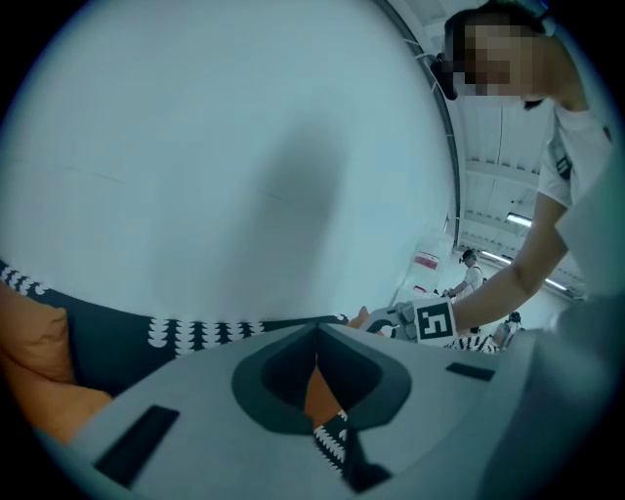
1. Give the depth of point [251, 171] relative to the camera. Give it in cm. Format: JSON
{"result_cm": 29.2}
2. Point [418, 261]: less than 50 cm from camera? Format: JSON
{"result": false}
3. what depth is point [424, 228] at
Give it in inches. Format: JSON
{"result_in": 40.1}
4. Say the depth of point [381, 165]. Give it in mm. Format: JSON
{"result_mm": 523}
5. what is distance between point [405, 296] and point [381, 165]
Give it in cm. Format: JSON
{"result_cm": 93.4}
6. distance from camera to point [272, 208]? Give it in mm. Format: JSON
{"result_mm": 346}
